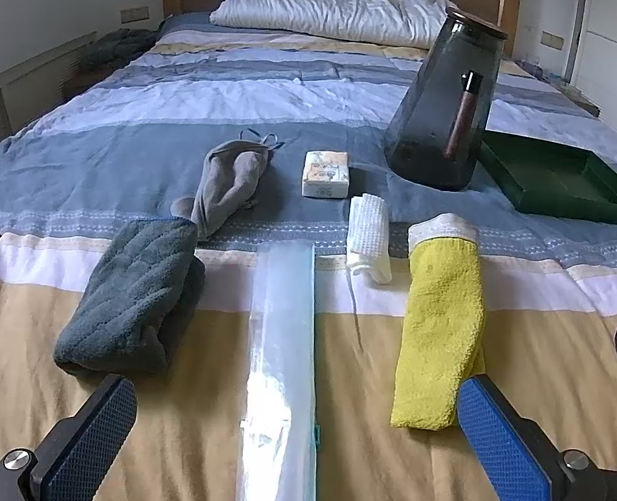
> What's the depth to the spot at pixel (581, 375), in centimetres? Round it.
Around 26 cm.
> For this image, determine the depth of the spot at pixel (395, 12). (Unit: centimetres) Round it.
Around 127 cm.
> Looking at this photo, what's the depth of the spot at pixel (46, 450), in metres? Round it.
Around 0.06 m.
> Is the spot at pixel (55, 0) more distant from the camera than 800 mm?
Yes.
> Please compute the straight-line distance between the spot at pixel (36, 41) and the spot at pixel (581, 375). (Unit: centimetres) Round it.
Around 203 cm.
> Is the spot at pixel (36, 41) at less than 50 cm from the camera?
No.
